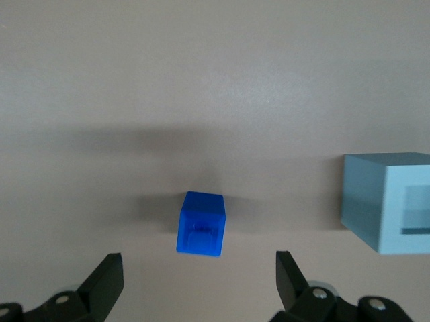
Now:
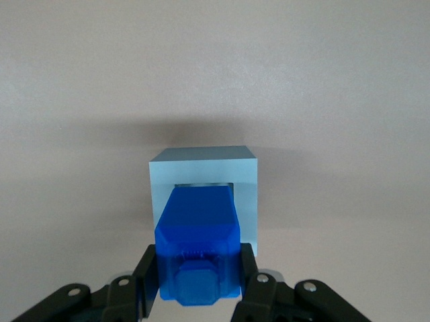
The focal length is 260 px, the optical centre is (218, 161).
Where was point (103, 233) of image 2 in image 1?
[276, 235]
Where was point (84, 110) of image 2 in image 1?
[275, 119]
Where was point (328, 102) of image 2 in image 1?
out of view
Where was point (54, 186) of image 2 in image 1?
[237, 190]
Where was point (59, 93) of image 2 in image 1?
[254, 104]
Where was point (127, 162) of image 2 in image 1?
[309, 168]
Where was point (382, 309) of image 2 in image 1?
out of view
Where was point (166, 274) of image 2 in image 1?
moved
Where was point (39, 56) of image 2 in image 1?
[241, 69]
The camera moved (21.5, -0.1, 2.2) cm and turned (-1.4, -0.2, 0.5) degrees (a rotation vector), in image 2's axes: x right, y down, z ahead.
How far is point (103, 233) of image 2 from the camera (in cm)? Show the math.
In image 1: (276, 235)
Lens distortion: small
Without the rotation = (276, 235) rotated by (1.4, 0.2, -0.5) degrees = (277, 228)
Disparity in x = 277 - 103 = 174 px
Pixels from centre = 277 - 218 = 59 px
Depth = (focal length × move right - pixels from centre × move ahead) / disparity = (260 × 21.5 - 59 × 2.2) / 174 = (5590 - 129.8) / 174 = 5460.2 / 174 = 31.4 cm
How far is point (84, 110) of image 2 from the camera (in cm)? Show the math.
In image 1: (275, 119)
Lens distortion: small
Without the rotation = (275, 119) rotated by (1.4, 0.2, -0.5) degrees = (276, 112)
Disparity in x = 276 - 84 = 192 px
Pixels from centre = 276 - 218 = 58 px
Depth = (focal length × move right - pixels from centre × move ahead) / disparity = (260 × 21.5 - 58 × 2.2) / 192 = (5590 - 127.6) / 192 = 5462.4 / 192 = 28.4 cm
